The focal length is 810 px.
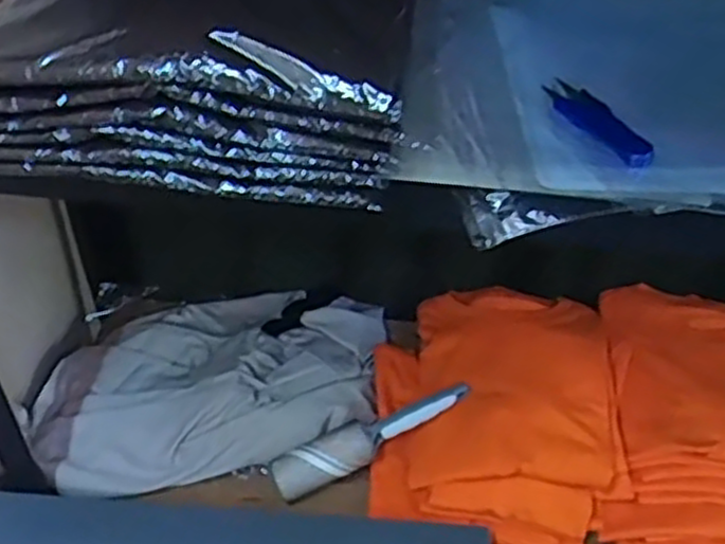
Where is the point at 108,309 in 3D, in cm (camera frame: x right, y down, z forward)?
(-33.7, 5.0, 108.1)

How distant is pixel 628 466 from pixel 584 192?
451mm

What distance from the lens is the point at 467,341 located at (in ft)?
3.001

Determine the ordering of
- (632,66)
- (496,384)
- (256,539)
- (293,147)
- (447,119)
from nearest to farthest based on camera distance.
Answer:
1. (293,147)
2. (447,119)
3. (632,66)
4. (256,539)
5. (496,384)

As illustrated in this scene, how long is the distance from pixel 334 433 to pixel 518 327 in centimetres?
23.5

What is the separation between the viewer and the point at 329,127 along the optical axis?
1.452 ft

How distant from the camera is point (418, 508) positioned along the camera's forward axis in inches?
32.35

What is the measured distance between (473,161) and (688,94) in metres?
0.249

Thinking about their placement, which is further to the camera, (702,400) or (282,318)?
(282,318)

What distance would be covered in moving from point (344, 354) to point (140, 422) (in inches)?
9.72

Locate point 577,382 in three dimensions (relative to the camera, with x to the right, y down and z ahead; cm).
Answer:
(22.7, 11.7, 85.8)

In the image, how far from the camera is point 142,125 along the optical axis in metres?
0.453

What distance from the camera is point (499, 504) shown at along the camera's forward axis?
2.638 ft

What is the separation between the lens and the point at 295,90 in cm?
42.9

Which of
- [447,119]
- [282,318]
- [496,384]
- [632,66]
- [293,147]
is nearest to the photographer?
[293,147]

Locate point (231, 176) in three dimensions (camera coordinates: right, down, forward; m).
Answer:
(-0.076, -0.055, 0.470)

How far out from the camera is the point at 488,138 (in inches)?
20.20

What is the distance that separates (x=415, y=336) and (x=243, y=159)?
1.900ft

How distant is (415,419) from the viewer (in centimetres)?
86.8

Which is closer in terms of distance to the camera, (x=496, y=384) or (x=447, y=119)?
(x=447, y=119)

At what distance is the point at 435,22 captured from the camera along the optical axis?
63.7cm

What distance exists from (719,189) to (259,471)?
0.568 m

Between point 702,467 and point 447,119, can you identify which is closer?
point 447,119
